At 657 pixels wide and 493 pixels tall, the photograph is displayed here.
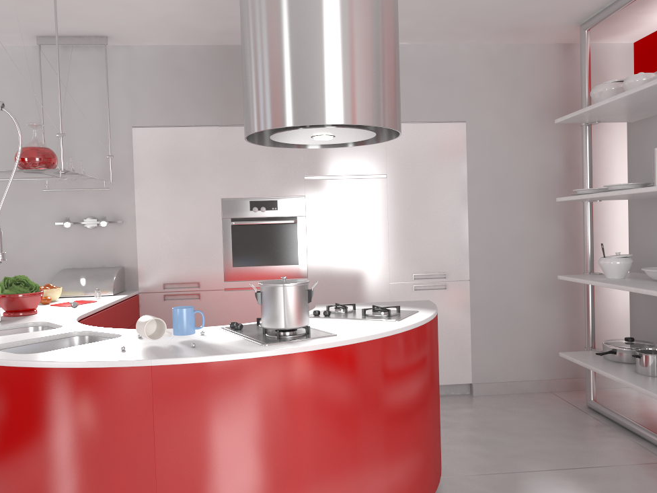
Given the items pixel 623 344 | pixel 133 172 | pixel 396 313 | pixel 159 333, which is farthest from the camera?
pixel 133 172

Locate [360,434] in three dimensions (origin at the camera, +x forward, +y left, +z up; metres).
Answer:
(2.16, -0.11, -0.68)

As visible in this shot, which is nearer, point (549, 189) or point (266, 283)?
point (266, 283)

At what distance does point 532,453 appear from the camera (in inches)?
129

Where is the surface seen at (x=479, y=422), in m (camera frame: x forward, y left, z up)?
(3.83, -0.97, -1.13)

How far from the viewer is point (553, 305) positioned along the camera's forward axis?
14.7 ft

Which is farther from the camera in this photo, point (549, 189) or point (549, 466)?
point (549, 189)

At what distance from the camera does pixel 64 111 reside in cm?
415

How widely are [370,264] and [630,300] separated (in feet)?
5.94

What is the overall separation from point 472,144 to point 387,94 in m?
2.30

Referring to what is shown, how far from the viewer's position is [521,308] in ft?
14.6

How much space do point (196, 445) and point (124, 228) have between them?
103 inches

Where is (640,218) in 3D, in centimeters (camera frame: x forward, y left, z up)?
(396, -208, 19)

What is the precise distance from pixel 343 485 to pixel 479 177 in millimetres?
2863

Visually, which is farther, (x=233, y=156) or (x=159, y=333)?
(x=233, y=156)

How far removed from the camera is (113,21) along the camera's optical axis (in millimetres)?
3701

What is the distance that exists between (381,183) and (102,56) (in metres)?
2.15

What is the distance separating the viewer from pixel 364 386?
2171 mm

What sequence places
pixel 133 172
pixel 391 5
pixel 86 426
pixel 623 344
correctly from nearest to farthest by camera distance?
pixel 86 426 < pixel 391 5 < pixel 623 344 < pixel 133 172

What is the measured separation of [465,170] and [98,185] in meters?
2.63

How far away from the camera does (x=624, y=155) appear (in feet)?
14.7

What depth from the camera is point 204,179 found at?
424 cm

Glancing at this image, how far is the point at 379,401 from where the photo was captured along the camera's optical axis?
223 cm
